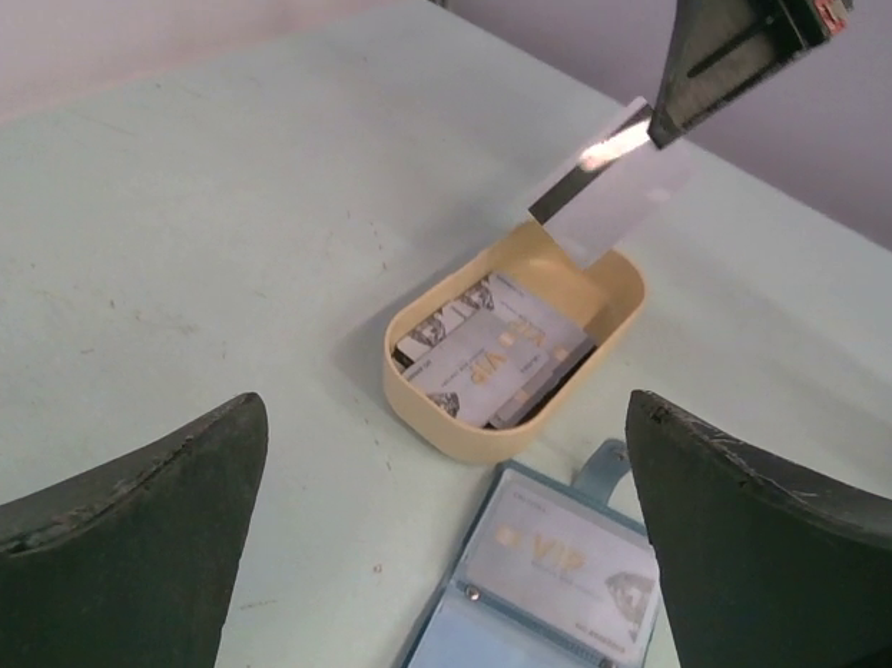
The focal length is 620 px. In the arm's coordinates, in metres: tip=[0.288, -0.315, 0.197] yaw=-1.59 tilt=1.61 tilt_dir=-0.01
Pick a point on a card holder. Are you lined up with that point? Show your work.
Card holder: pixel (549, 595)
Going straight down, the gripper lands at: (386, 635)
Gap right in the image ≈ 0.076 m
Gap up in the image ≈ 0.016 m
Image right, in the arm's axes = (cos(yaw), sin(yaw)) = (cos(-1.59), sin(-1.59)) = (-0.019, -1.000)
Image up, in the arm's axes = (-sin(yaw), cos(yaw)) = (1.000, -0.019)
Move = gap right * image right + gap up * image up = 0.076 * (-0.019, -1.000) + 0.016 * (1.000, -0.019) = (0.015, -0.076) m
New position = tip + move = (0.288, -0.315) + (0.015, -0.076) = (0.303, -0.391) m
Length of the move = sqrt(0.015^2 + (-0.076)^2) = 0.077 m
Lined up (within 0.02 m)? 0.077 >= 0.02, so no
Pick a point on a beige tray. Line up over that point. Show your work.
Beige tray: pixel (594, 295)
Going straight down, the gripper lands at: (386, 635)
Gap right in the image ≈ 0.134 m
Gap up in the image ≈ 0.231 m
Image right, in the arm's axes = (cos(yaw), sin(yaw)) = (cos(-1.59), sin(-1.59)) = (-0.019, -1.000)
Image up, in the arm's axes = (-sin(yaw), cos(yaw)) = (1.000, -0.019)
Move = gap right * image right + gap up * image up = 0.134 * (-0.019, -1.000) + 0.231 * (1.000, -0.019) = (0.228, -0.138) m
New position = tip + move = (0.288, -0.315) + (0.228, -0.138) = (0.516, -0.453) m
Length of the move = sqrt(0.228^2 + (-0.138)^2) = 0.267 m
Already lined up (within 0.02 m)? 0.267 >= 0.02, so no
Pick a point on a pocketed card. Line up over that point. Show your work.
Pocketed card: pixel (473, 372)
Going straight down, the gripper lands at: (386, 635)
Gap right in the image ≈ 0.039 m
Gap up in the image ≈ 0.138 m
Image right, in the arm's axes = (cos(yaw), sin(yaw)) = (cos(-1.59), sin(-1.59)) = (-0.019, -1.000)
Image up, in the arm's axes = (-sin(yaw), cos(yaw)) = (1.000, -0.019)
Move = gap right * image right + gap up * image up = 0.039 * (-0.019, -1.000) + 0.138 * (1.000, -0.019) = (0.137, -0.042) m
New position = tip + move = (0.288, -0.315) + (0.137, -0.042) = (0.425, -0.357) m
Length of the move = sqrt(0.137^2 + (-0.042)^2) = 0.143 m
Already lined up (within 0.02 m)? 0.143 >= 0.02, so no
